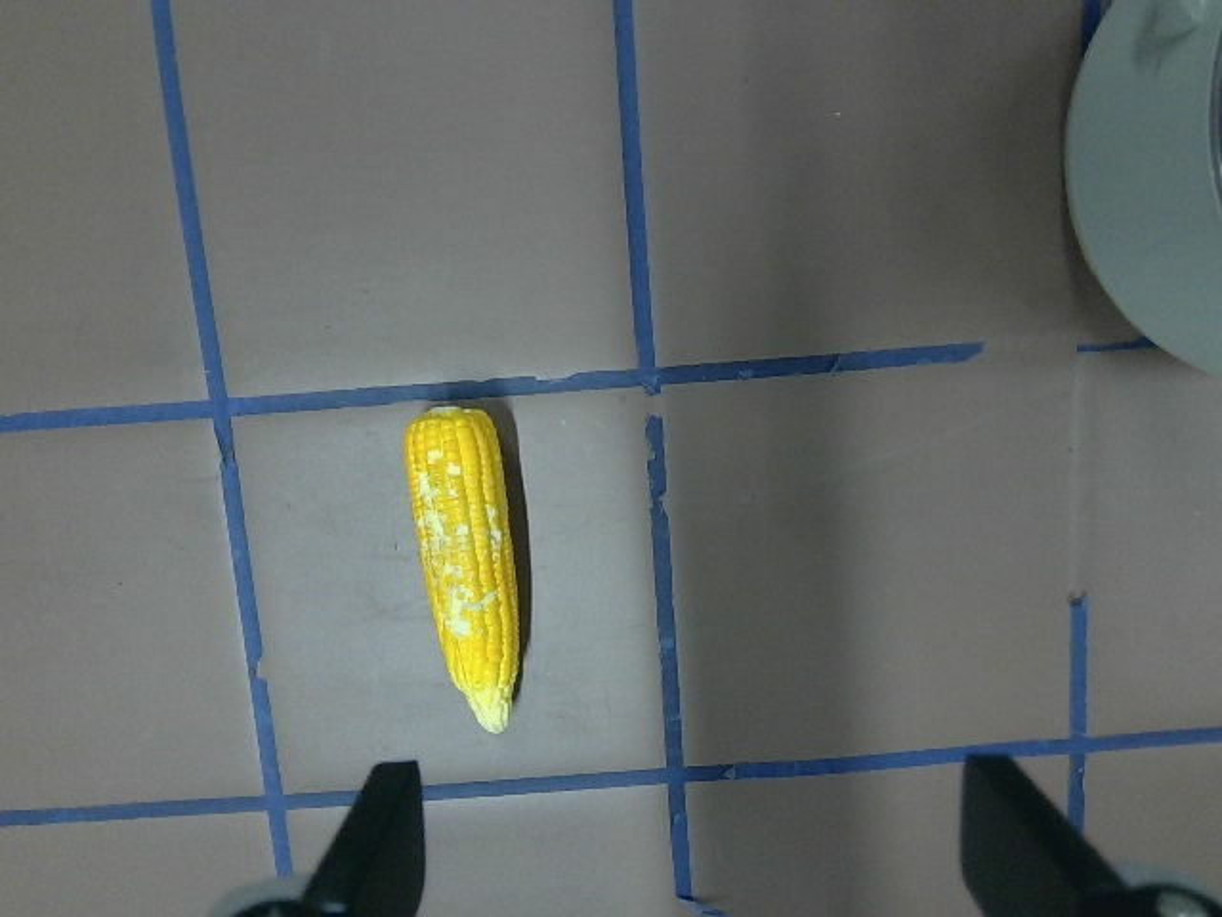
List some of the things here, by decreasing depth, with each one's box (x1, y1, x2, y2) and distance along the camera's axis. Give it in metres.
1. yellow corn cob: [405, 407, 519, 734]; 0.445 m
2. light green round object: [1065, 0, 1222, 374]; 0.414 m

